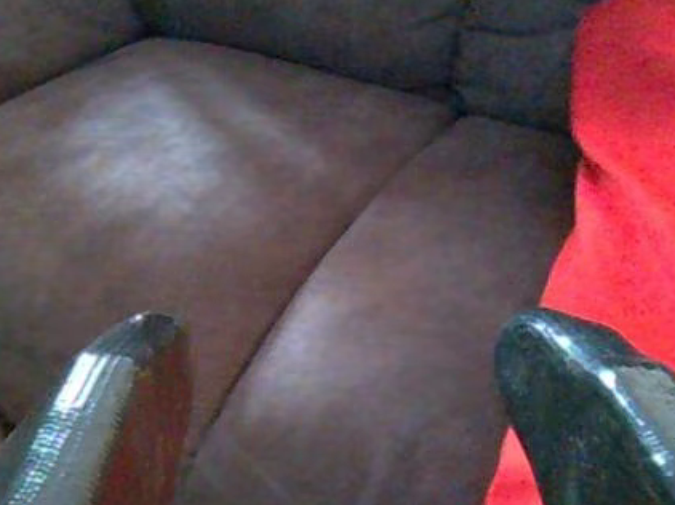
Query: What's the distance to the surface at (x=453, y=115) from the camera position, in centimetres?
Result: 77.9 cm
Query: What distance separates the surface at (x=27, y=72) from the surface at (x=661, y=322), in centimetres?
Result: 77.1 cm
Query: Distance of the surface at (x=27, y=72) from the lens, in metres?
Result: 0.819 m
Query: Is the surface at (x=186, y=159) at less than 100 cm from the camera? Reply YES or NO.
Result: YES
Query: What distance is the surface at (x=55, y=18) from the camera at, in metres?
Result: 0.855 m
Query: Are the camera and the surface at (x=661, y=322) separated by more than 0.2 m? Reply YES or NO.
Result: YES
